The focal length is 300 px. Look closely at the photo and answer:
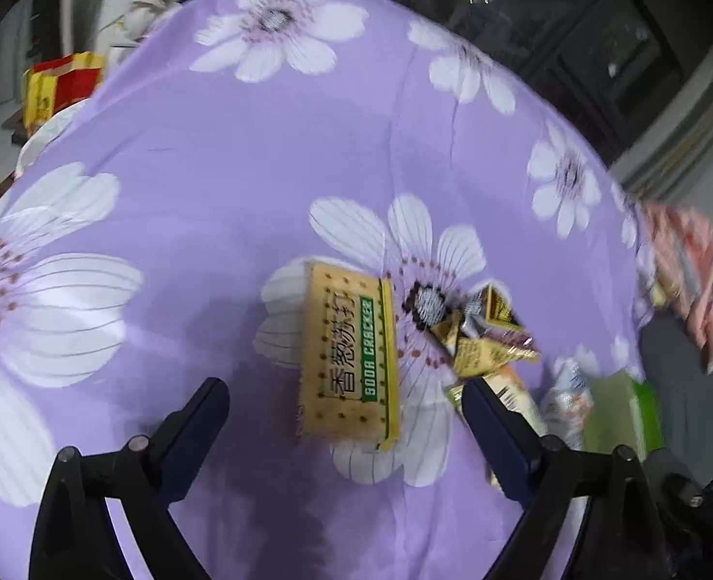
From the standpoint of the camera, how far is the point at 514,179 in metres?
0.43

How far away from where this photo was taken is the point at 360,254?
0.718 feet

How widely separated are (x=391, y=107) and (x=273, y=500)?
1.443 feet

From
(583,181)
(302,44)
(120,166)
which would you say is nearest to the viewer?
(120,166)

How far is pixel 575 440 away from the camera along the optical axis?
0.18 m

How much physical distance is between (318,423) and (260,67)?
0.41 m

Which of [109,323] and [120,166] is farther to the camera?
[120,166]

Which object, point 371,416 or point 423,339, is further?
point 423,339

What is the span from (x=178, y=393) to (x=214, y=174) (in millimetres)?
158

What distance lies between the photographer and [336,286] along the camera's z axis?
17.2 cm

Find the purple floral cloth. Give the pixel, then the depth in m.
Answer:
(252, 174), 0.210 m

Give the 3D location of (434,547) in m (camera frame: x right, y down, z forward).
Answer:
(0.047, 0.149, 0.120)

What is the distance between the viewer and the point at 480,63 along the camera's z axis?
14.42 inches

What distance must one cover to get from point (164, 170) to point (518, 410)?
307mm

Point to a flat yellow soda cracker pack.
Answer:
(349, 360)

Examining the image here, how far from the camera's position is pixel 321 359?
5.69 inches

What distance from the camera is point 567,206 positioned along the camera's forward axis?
0.47 meters

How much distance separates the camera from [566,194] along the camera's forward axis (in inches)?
18.09

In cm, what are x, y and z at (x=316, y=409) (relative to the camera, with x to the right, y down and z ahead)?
(-1.9, 5.6, 13.0)
